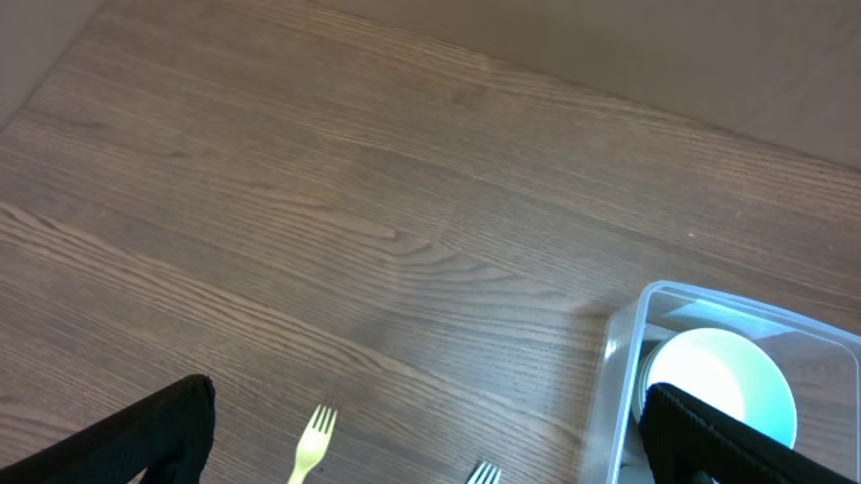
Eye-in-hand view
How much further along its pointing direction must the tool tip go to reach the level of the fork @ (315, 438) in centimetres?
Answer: 20.7 cm
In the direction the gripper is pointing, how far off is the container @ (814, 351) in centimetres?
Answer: 21.5 cm
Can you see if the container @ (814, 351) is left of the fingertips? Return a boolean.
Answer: false
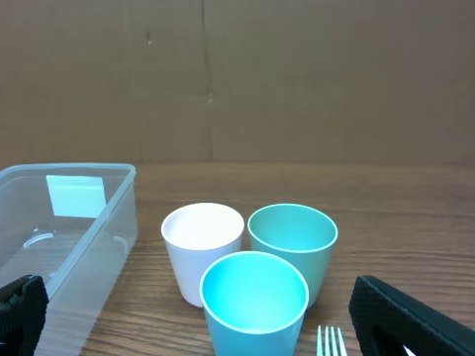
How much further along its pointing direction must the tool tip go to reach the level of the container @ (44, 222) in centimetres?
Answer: 31.3 cm
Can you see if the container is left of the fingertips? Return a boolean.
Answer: true
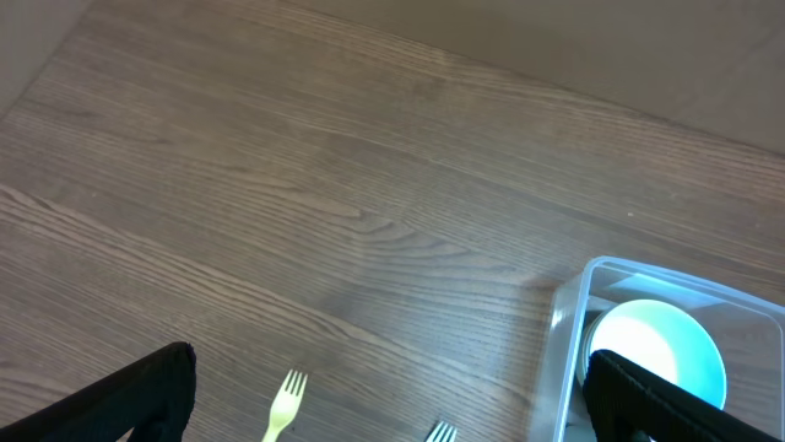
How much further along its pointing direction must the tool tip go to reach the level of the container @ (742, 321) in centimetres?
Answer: 21.7 cm
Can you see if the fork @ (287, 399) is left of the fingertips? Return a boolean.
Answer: true
